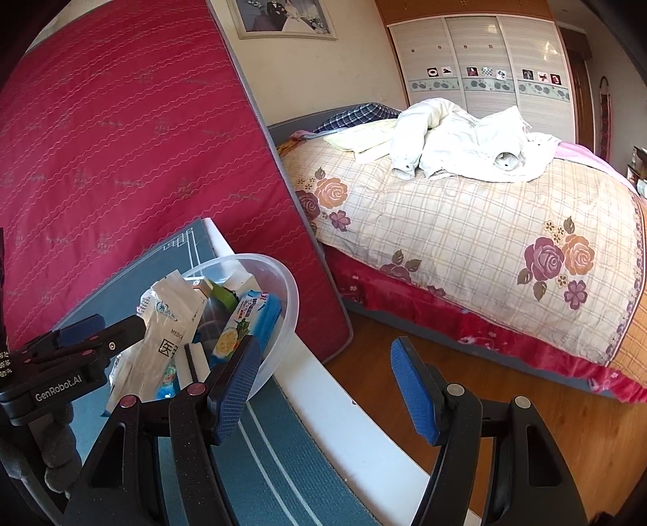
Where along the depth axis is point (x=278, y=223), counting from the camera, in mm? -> Approx. 786 millimetres.
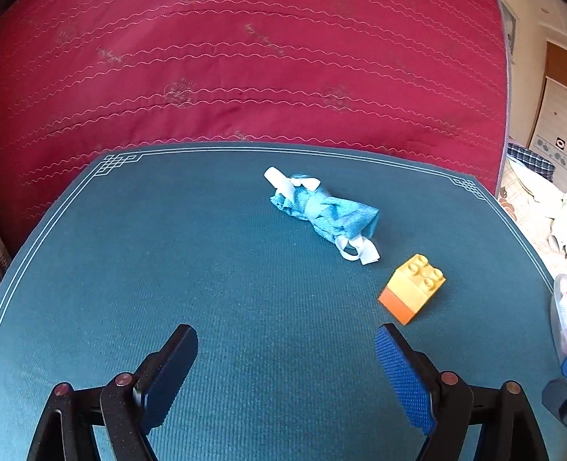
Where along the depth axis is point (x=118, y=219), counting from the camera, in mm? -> Approx. 233 millimetres.
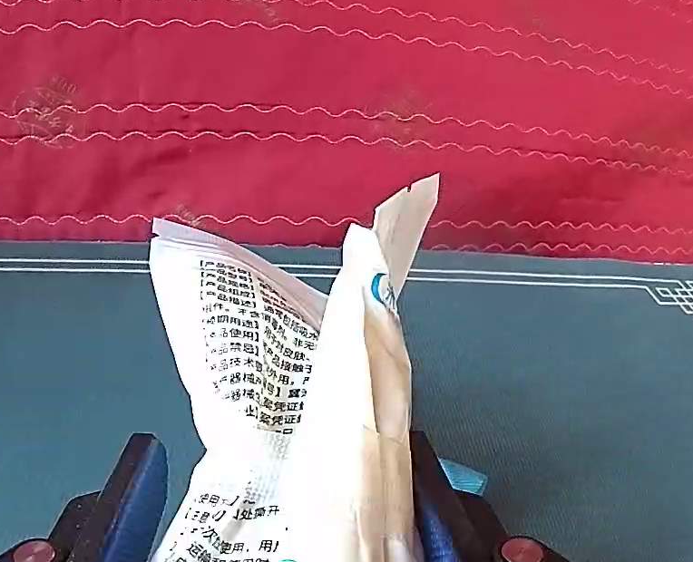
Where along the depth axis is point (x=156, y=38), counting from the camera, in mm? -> Approx. 423 millimetres.
